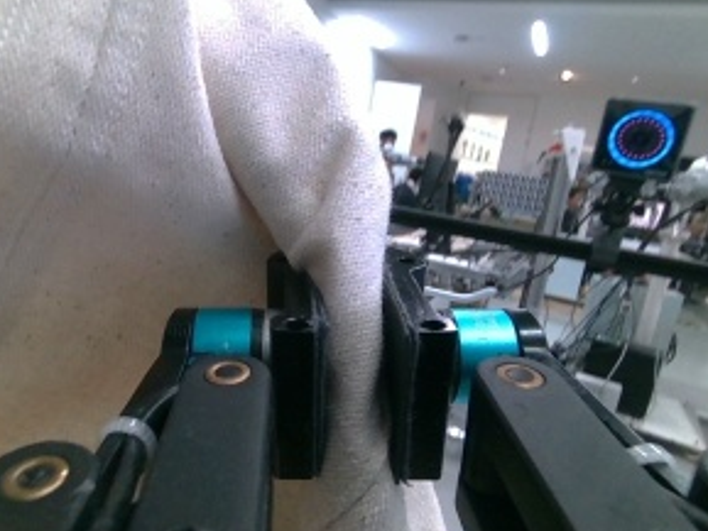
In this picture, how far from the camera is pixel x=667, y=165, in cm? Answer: 96.0
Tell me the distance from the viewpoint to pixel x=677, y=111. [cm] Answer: 93.1
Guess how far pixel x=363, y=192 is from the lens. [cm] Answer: 9.8
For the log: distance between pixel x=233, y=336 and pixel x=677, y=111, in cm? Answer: 103.9
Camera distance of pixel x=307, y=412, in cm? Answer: 8.4
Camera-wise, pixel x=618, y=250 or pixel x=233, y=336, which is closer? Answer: pixel x=233, y=336
